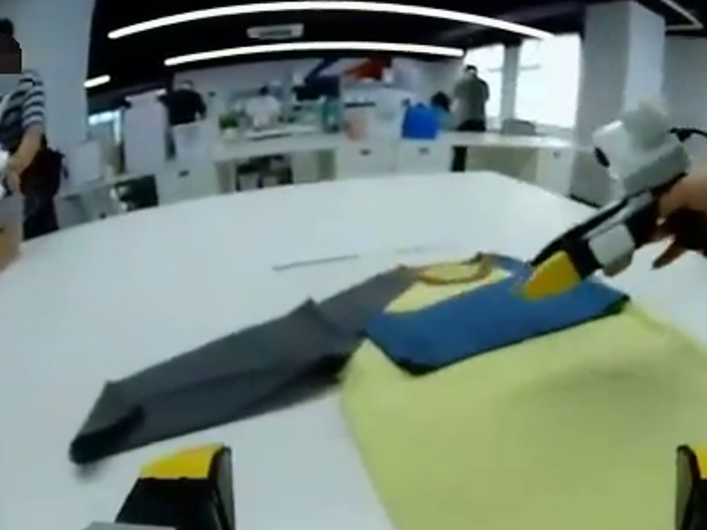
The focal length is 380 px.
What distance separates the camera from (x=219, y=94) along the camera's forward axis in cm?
550.0

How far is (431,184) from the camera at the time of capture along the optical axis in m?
1.029

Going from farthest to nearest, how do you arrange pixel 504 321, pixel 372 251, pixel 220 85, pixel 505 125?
1. pixel 220 85
2. pixel 505 125
3. pixel 372 251
4. pixel 504 321

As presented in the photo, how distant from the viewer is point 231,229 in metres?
0.736

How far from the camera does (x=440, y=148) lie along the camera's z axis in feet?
8.279

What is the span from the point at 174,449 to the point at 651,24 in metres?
5.308

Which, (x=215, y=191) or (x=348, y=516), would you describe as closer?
(x=348, y=516)

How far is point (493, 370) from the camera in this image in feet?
0.982

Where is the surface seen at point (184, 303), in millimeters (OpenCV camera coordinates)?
(-221, 45, 460)

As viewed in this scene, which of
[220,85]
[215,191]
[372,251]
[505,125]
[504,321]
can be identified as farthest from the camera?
[220,85]

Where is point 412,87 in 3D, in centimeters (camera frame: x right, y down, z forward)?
(83.2, -297.1, 587.7)

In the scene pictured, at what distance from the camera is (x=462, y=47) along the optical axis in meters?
5.867

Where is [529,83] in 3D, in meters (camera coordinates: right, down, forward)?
(2.503, -2.848, 4.944)

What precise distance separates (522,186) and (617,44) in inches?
153.36

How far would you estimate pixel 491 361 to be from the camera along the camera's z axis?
30.9 centimetres

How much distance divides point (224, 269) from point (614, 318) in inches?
20.56

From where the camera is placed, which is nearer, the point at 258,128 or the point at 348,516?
the point at 348,516

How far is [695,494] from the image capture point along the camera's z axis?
5.0cm

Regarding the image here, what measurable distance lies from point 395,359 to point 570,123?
5175mm

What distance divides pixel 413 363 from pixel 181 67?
692.7cm

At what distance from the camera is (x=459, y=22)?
528.0 cm

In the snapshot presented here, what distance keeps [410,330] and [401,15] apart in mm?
6372

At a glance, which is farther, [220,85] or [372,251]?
[220,85]
